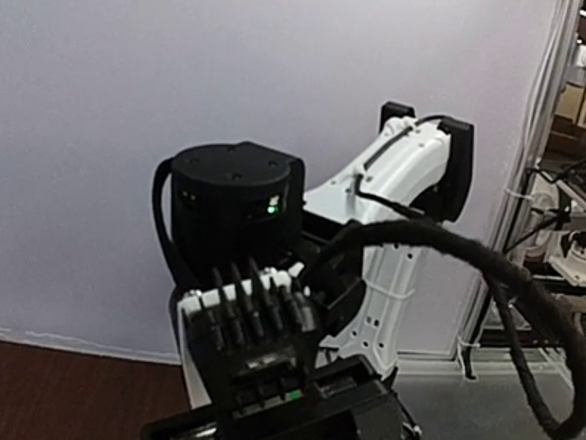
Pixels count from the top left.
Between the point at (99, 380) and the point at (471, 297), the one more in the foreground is the point at (99, 380).
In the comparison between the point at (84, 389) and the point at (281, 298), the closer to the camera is the point at (281, 298).
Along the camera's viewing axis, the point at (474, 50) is 65.5 centimetres out.
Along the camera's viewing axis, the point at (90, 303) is 76.4 centimetres out.
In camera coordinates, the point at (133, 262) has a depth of 74.2 centimetres.
